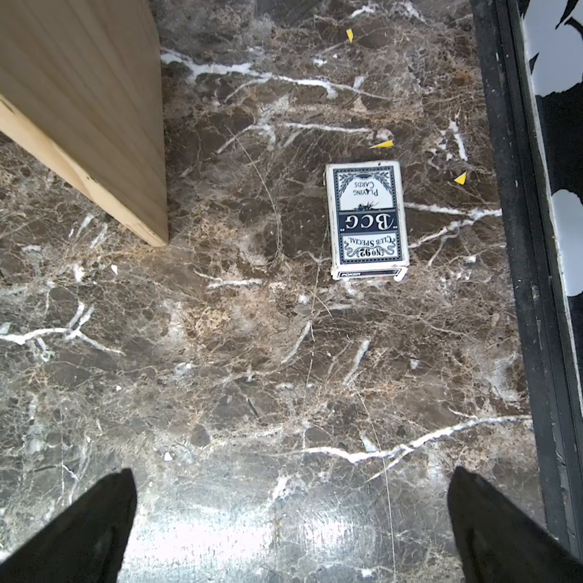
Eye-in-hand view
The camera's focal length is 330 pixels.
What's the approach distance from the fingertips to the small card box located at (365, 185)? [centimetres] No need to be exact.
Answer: 24 centimetres.
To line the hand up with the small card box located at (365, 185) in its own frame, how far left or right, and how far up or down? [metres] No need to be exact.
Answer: 0.07 metres to the right and 0.04 metres up.
